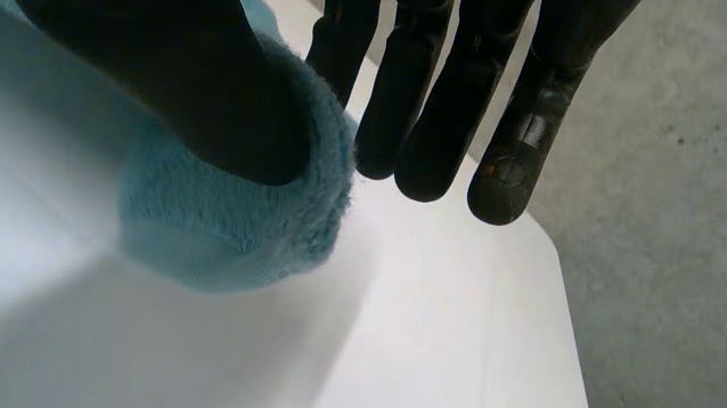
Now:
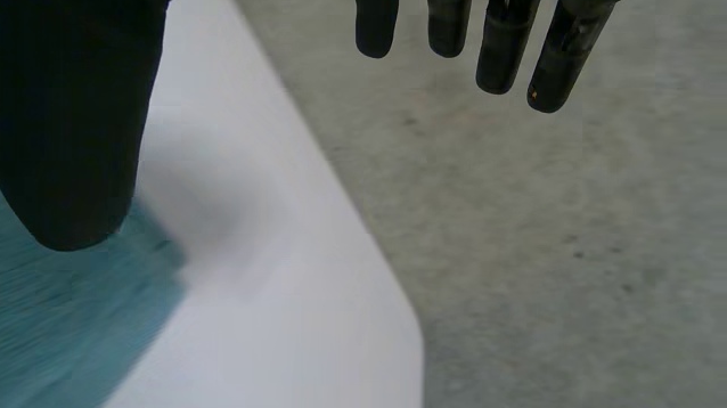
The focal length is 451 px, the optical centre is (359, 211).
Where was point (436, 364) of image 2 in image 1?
[576, 270]
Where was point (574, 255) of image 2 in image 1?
[678, 142]
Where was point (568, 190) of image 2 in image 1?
[653, 88]
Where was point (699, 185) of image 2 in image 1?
out of view
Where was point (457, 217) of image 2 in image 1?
[559, 139]
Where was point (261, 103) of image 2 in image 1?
hidden
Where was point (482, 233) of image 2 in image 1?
[585, 146]
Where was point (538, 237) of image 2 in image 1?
[637, 136]
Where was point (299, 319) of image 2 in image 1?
[453, 224]
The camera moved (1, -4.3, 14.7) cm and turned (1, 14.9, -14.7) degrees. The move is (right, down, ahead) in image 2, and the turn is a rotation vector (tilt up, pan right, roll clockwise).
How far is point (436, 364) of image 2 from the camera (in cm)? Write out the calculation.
Match in image 1: (576, 270)
Lens distortion: small
With the camera's turn undone = (576, 270) rotated by (-1, -14.9, 14.7) degrees = (426, 308)
Disparity in y = 308 − 364 = -56 px
Pixels from centre = 308 − 211 = 97 px
Depth = (focal length × move down − pixels from centre × move ahead) ÷ disparity = (451 × (-4.3) − 97 × 14.7) ÷ (-56) = (-1939.3 − 1425.9) ÷ (-56) = -3365.2 ÷ (-56) = 60.1 cm
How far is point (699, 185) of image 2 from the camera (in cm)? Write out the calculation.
Match in image 1: out of view, so can't triangulate
Depth by eye ≈ 48.1 cm
